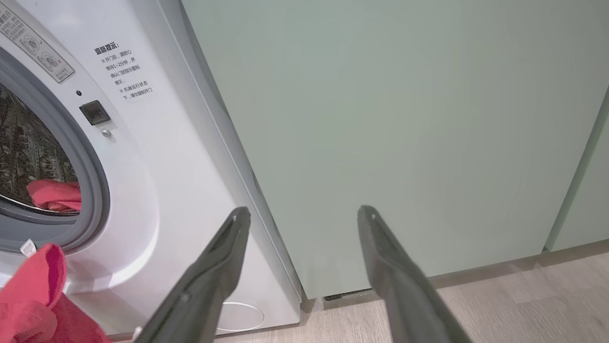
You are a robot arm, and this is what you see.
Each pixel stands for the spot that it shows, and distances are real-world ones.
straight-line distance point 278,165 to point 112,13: 0.205 m
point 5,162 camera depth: 0.456 m
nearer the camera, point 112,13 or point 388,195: point 112,13
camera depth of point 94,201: 0.354 m
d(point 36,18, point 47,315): 0.340 m
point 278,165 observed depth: 0.330 m
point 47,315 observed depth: 0.315 m
